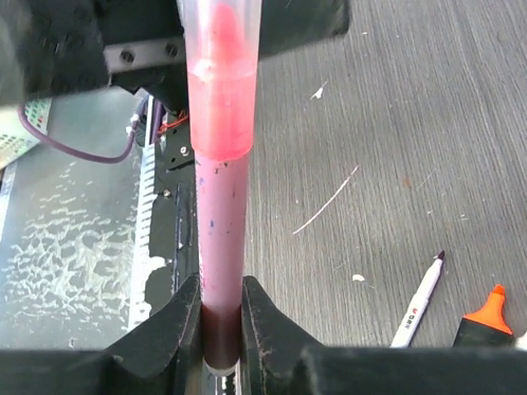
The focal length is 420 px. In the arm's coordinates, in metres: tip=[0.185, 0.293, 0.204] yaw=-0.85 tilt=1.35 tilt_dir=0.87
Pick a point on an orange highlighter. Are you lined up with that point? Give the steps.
Orange highlighter: at (484, 328)
Where the gripper would land if lowered vertically: (369, 354)
Error right in the image ~ 0.076 m
Error up in the image ~ 0.006 m
Image right, in the arm's axes = (cos(yaw), sin(yaw)) = (cos(-0.85), sin(-0.85)) = (0.660, -0.751)
Image up, in the arm's axes = (-sin(yaw), cos(yaw)) = (0.751, 0.660)
Move = error right * image right + error up * image up = 0.076 * (0.660, -0.751) + 0.006 * (0.751, 0.660) = (0.055, -0.053) m
Target = tip + move = (0.185, 0.293) + (0.055, -0.053) = (0.240, 0.240) m
Distance to move = sqrt(0.055**2 + (-0.053)**2) = 0.076 m
Lined up (within 0.02 m)? 0.076 >= 0.02, so no
